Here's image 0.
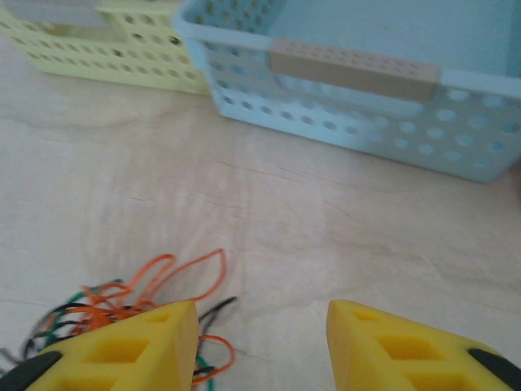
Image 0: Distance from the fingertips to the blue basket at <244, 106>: 163 millimeters.
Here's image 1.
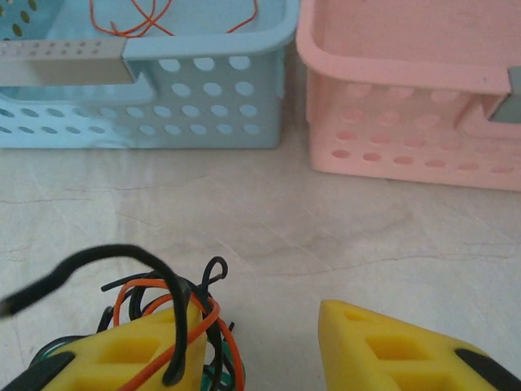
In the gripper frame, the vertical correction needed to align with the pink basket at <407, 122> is 44 millimeters up.
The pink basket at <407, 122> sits 124 millimeters from the camera.
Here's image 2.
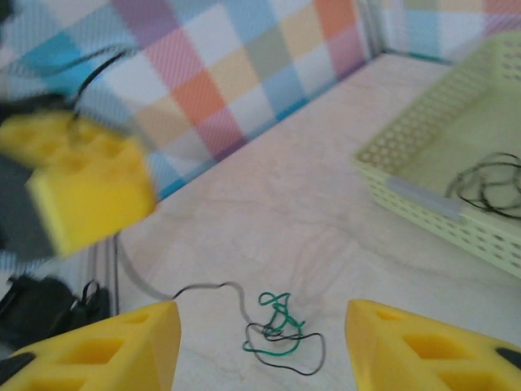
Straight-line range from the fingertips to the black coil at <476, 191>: 380 millimeters.
